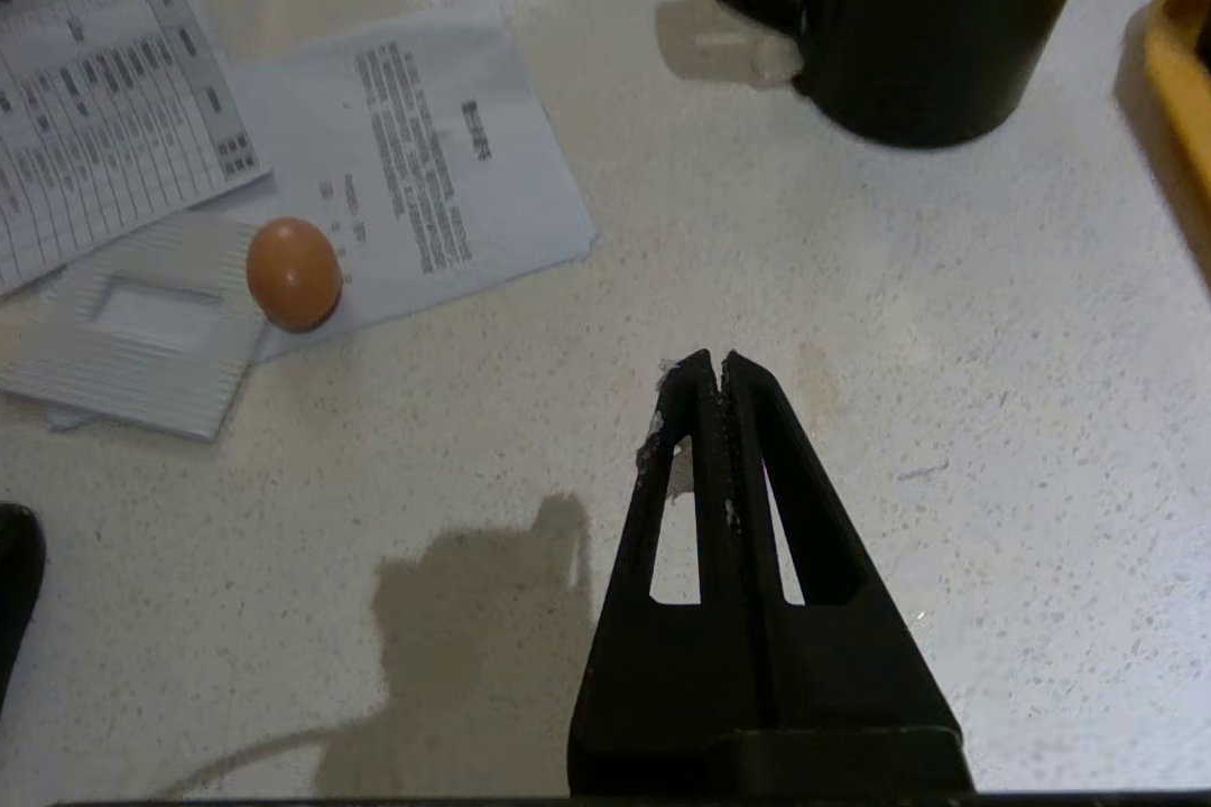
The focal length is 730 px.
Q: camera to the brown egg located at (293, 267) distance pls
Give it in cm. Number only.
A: 37.2
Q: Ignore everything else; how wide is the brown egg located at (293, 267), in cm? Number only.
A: 4.8
